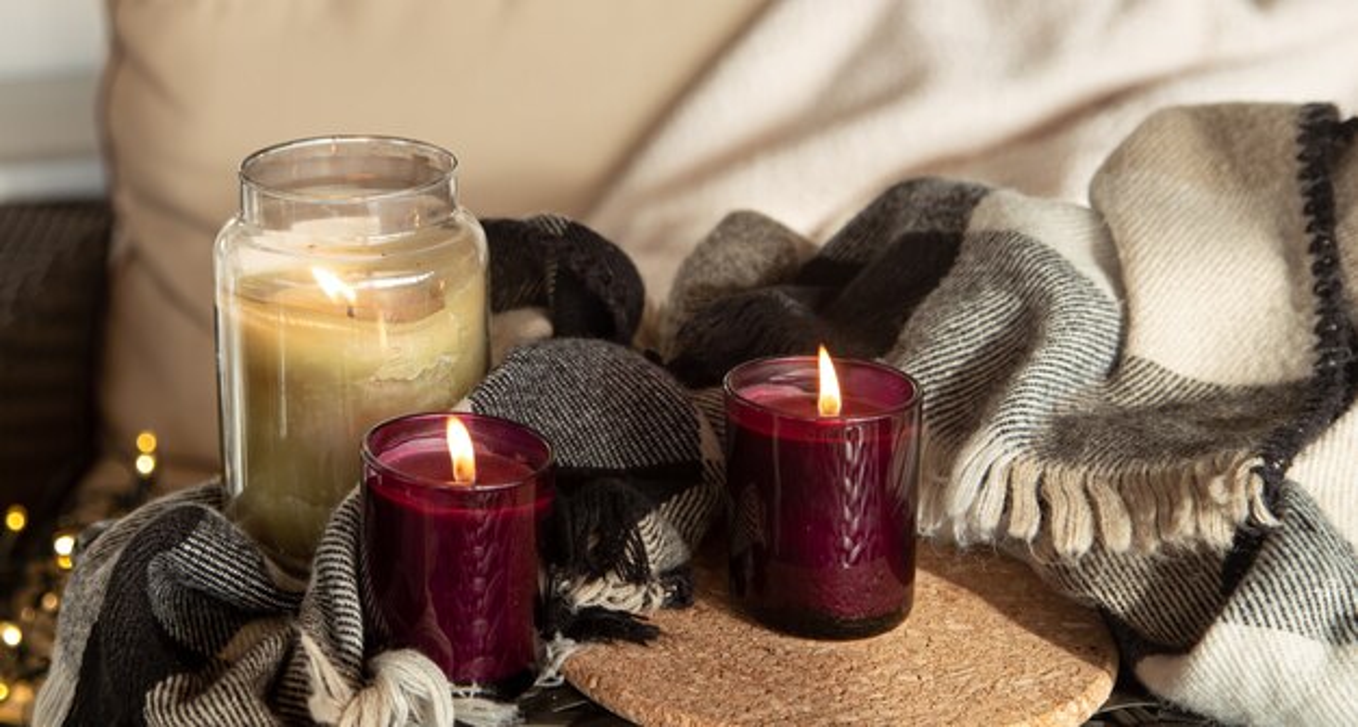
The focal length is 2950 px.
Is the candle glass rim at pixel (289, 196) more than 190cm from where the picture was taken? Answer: No
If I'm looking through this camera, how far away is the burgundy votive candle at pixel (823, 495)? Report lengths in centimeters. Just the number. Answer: 104.2
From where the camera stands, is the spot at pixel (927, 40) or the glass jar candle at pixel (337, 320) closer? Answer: glass jar candle at pixel (337, 320)
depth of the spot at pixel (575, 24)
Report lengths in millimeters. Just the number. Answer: 1474
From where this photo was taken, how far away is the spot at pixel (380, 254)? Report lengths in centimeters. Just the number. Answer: 108.2
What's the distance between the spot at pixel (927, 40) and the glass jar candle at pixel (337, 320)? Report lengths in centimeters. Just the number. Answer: 45.9
